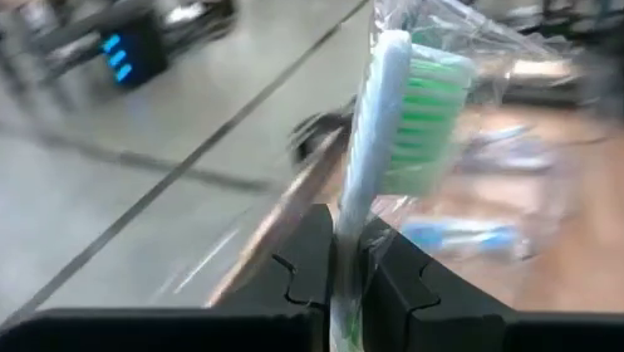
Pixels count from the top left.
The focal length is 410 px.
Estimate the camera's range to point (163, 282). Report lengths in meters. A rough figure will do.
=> 1.71 m
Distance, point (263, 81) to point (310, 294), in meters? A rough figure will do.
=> 3.21 m
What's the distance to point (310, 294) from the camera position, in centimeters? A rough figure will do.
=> 6 cm
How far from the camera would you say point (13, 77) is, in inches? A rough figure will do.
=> 137 in
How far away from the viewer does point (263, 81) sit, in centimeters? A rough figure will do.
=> 316 cm
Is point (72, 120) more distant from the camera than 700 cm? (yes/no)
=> no
